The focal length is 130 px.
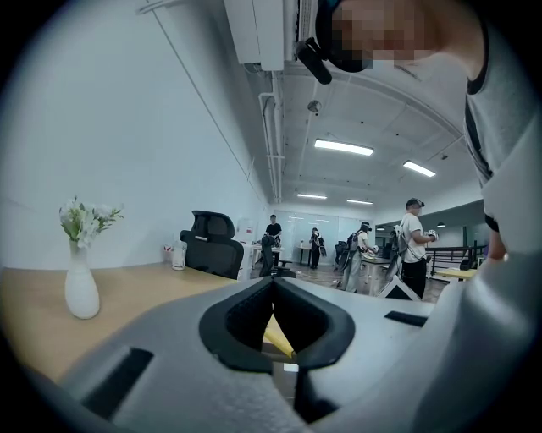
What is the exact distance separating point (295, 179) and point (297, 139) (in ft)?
6.440

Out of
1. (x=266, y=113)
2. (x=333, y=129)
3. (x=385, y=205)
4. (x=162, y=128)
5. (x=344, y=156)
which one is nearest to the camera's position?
(x=162, y=128)

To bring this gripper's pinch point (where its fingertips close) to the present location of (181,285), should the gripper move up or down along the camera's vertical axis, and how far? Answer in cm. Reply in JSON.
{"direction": "down", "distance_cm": 28.9}

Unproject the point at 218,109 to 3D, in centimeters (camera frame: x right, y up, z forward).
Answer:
(-56.7, 116.8, 113.3)

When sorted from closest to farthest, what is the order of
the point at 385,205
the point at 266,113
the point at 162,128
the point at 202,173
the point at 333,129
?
1. the point at 162,128
2. the point at 202,173
3. the point at 266,113
4. the point at 333,129
5. the point at 385,205

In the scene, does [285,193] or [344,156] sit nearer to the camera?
[344,156]

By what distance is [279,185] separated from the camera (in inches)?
158.45

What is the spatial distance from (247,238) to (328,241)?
149.00 inches

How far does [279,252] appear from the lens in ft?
10.424

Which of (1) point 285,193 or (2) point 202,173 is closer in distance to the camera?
(2) point 202,173

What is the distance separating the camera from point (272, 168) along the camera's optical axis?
307.2 cm

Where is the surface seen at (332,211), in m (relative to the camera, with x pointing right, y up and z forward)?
(2.508, 0.129, 4.838)

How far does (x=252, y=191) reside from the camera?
3.006 m

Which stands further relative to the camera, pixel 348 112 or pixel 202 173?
pixel 348 112

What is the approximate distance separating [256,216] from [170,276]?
3.052 meters

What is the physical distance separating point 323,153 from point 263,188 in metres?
2.222

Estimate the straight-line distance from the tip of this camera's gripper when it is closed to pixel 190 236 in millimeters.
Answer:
855

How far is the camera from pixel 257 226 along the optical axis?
3785mm

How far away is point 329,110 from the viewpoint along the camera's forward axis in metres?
2.041

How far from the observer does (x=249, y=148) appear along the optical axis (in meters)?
2.385

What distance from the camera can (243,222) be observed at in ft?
7.136

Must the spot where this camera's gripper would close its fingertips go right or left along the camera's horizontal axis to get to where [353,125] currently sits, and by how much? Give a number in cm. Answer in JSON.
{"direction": "right", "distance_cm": 188.1}

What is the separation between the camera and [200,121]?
0.911 metres

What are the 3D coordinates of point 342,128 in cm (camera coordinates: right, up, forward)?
(169.4, 199.5, 242.6)

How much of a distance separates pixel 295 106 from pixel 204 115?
2063mm

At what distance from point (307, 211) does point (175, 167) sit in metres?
4.719

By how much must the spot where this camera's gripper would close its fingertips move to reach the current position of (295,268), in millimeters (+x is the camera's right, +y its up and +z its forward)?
(827, -1754, 3901)
